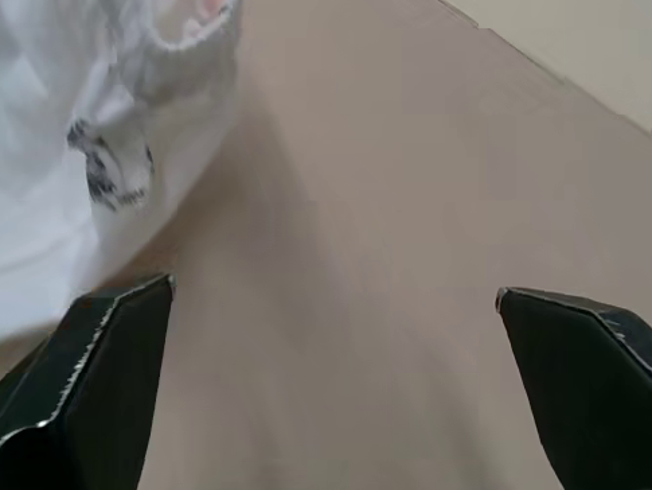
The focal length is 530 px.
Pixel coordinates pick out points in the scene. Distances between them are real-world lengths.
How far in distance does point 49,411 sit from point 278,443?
13.1 cm

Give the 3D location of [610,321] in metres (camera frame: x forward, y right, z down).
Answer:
(0.074, 0.039, 0.010)

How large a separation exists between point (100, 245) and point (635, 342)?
12.7 cm

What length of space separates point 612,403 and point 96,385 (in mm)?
66

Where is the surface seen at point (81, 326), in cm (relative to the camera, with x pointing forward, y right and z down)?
(6.8, -3.2, 1.1)

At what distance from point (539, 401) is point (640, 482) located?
0.025 m

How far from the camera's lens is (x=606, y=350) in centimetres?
7.2

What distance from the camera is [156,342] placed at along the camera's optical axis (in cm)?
9.0

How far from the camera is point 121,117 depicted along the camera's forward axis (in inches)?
4.52

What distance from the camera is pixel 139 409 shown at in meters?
0.078

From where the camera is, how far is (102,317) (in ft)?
0.229

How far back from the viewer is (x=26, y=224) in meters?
0.202

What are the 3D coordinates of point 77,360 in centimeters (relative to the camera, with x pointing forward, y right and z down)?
(6.2, -3.0, 1.4)

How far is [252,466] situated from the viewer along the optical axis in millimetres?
171

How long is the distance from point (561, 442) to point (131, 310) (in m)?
0.068

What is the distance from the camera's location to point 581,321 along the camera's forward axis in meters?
0.078

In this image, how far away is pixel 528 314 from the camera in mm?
95

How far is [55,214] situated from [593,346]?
192mm
